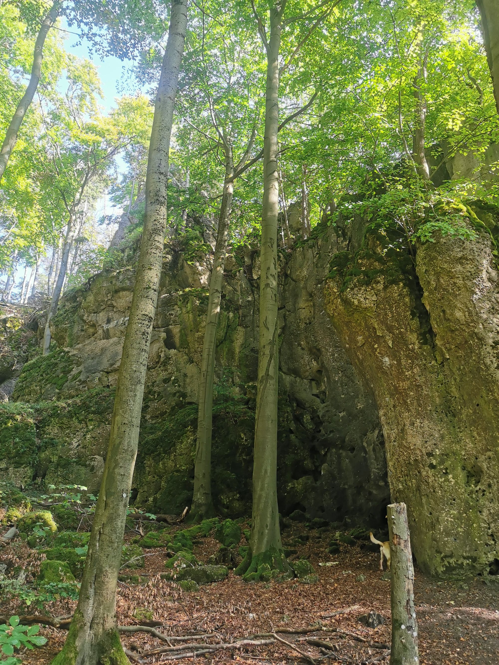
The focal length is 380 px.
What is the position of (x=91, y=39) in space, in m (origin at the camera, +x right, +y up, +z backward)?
(-4.08, 7.61, -9.84)

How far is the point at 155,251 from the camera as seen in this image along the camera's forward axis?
476 centimetres

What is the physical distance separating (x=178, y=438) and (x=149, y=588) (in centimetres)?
661

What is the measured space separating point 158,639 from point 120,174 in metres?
34.6

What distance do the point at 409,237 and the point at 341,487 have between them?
6743 millimetres

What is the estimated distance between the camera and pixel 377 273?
7.57 metres

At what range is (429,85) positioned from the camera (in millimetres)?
9031

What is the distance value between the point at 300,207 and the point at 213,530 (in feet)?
44.8

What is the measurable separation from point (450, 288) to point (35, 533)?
8186 mm

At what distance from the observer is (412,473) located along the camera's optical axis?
6.74 metres

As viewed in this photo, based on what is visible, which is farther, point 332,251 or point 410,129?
point 332,251

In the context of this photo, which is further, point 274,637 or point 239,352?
point 239,352

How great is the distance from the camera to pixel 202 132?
14.1 metres

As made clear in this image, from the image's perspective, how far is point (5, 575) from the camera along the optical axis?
4.98 meters

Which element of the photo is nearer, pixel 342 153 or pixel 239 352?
pixel 342 153

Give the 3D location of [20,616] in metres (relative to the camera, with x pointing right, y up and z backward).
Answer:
(-2.54, -3.15, -4.21)

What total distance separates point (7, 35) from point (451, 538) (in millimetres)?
21063

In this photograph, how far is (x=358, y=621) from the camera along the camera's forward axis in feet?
15.6

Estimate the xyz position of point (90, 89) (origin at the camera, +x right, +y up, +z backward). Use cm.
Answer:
(-1012, 1550, -2425)

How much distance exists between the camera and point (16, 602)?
15.1 ft

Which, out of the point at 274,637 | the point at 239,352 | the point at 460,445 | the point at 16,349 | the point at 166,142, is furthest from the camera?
the point at 16,349

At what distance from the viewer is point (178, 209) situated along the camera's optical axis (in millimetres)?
15031

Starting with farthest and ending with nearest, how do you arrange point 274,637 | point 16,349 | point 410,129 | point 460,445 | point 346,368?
point 16,349
point 346,368
point 410,129
point 460,445
point 274,637
